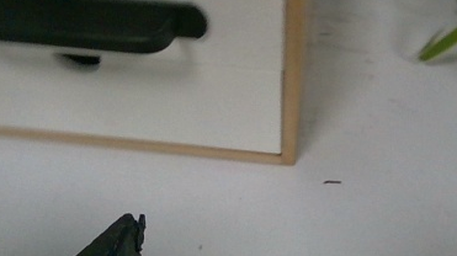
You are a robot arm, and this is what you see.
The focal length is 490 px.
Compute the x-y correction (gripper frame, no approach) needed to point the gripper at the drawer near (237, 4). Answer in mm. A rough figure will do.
38 millimeters to the left, 33 millimeters down.

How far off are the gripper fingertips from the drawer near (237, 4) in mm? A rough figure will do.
242 millimeters.

